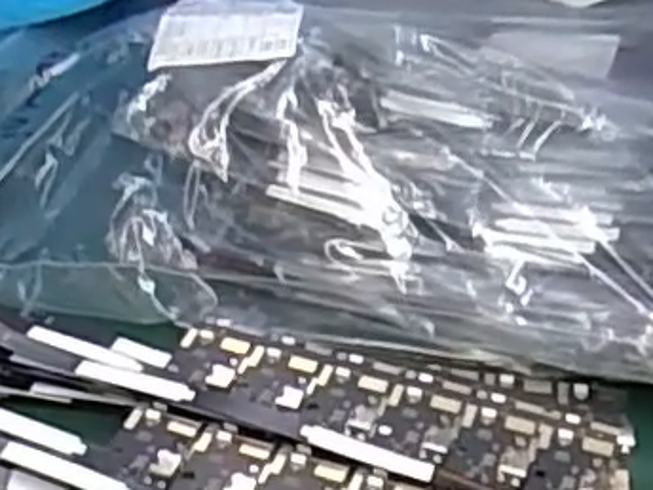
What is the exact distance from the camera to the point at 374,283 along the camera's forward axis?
0.340 meters

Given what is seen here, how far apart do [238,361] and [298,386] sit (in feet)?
0.070

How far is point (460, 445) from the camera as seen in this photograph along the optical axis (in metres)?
0.307

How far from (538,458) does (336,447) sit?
0.184ft

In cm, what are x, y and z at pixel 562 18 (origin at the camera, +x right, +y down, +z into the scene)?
(9.7, -9.2, 45.4)

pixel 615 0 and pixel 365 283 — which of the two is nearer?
pixel 365 283

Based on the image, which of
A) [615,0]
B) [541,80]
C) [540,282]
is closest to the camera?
[540,282]

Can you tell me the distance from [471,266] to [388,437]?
63 millimetres

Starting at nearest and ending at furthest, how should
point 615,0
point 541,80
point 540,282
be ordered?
point 540,282 → point 541,80 → point 615,0

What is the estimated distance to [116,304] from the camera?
1.149 feet

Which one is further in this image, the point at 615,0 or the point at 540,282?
the point at 615,0

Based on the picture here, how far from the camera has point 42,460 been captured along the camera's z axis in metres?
0.296

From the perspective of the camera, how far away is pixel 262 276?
0.352 m

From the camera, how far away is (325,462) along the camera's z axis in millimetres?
300

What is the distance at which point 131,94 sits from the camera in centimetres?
36.5

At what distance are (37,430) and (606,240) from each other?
0.178 metres

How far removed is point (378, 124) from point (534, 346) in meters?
0.088

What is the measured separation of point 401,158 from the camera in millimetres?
357

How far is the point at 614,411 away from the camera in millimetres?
326

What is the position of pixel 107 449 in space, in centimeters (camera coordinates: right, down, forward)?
(-6.1, 5.7, 30.5)

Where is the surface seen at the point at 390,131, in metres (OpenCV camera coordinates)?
(0.021, -0.036, 0.357)

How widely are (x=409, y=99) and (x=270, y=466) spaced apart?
13.5 cm

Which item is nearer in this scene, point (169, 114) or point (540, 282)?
point (540, 282)
